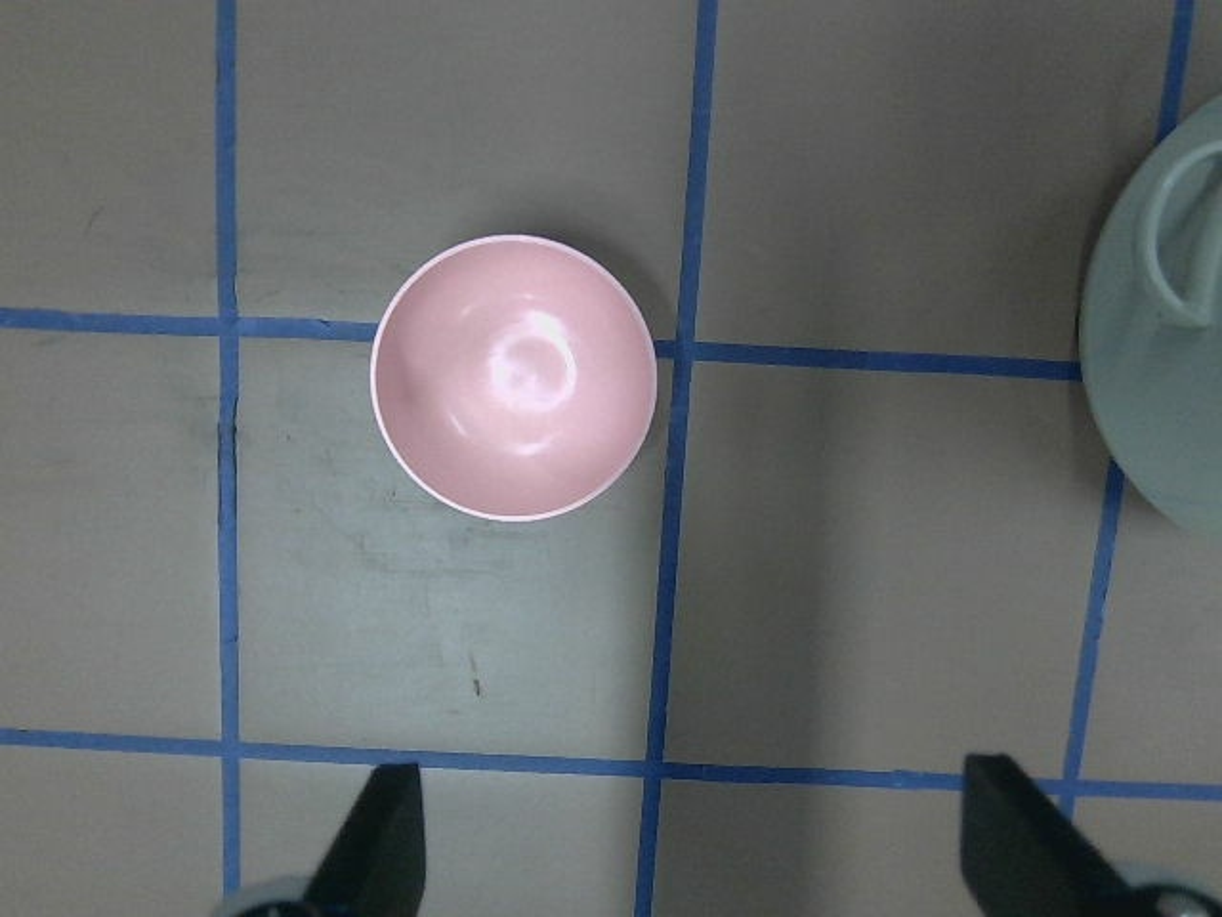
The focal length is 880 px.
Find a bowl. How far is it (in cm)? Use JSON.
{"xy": [510, 367], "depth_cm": 46.2}
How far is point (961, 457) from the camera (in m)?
0.478
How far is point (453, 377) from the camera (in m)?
0.461
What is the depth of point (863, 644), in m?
0.494
